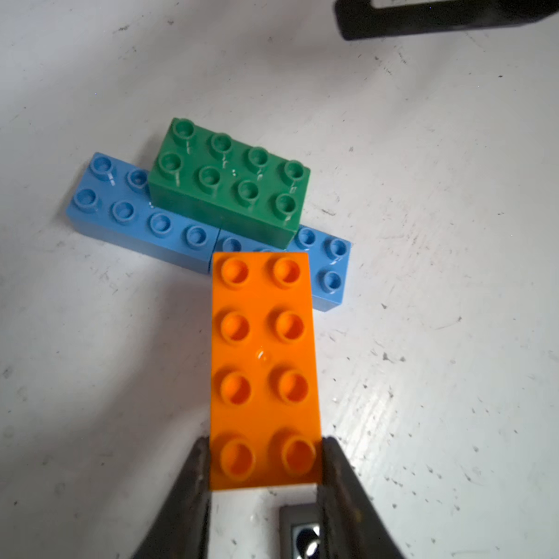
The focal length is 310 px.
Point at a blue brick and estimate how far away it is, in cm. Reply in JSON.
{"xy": [110, 212], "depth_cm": 13.8}
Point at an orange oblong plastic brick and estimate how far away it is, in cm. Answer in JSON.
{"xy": [265, 398], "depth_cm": 8.8}
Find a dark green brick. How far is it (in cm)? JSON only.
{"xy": [225, 183], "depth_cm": 13.2}
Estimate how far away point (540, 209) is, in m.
0.218
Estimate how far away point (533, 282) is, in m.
0.198
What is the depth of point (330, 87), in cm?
21.1
